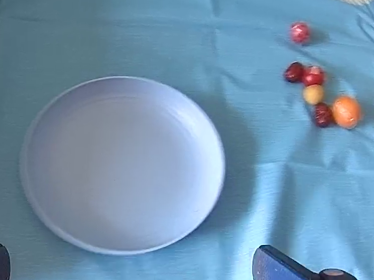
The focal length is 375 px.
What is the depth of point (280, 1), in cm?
53.7
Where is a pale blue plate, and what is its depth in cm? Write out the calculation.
Location: (122, 164)
Endpoints: (19, 166), (225, 166)
Apparent span = 225 - 19 = 206 px
Physical span ≈ 20.4 cm
Depth = focal length · physical span / apparent span = 375 · 20.4 / 206 = 37.1 cm
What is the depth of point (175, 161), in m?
0.389
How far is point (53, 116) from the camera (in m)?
0.391
